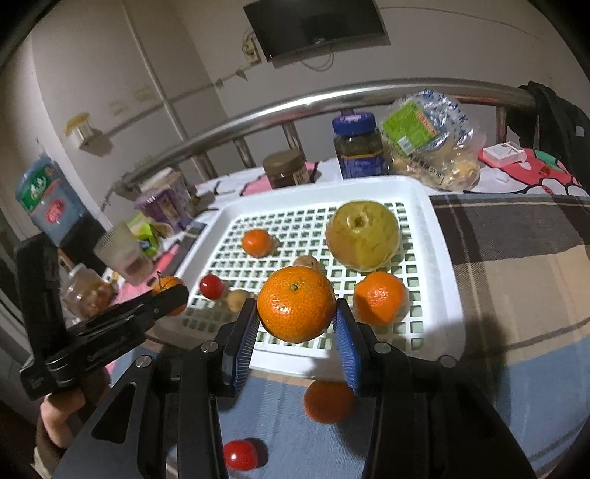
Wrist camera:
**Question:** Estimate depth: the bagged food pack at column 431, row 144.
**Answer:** 25.5cm

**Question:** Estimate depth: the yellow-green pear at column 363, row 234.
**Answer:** 17.7cm

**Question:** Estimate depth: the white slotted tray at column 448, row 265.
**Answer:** 16.4cm

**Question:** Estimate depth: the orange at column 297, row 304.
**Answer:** 10.1cm

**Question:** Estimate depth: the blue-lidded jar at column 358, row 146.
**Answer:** 27.8cm

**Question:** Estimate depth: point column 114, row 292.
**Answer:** 36.7cm

